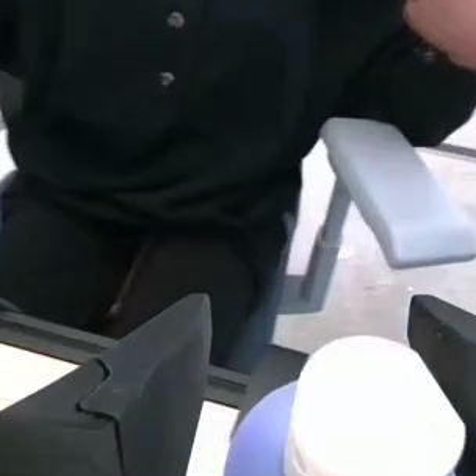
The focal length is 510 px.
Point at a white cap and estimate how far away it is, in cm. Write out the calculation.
Location: (376, 437)
Opposite edges: (292, 423), (462, 423)
Size in the image = 462 - 292 = 170 px
Physical size ≈ 2.6 cm
Depth = focal length * physical size / size in the image = 510 * 2.6 / 170 = 7.8 cm
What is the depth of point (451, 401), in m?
0.088
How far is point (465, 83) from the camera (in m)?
0.523
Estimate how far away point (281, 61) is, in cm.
48.3
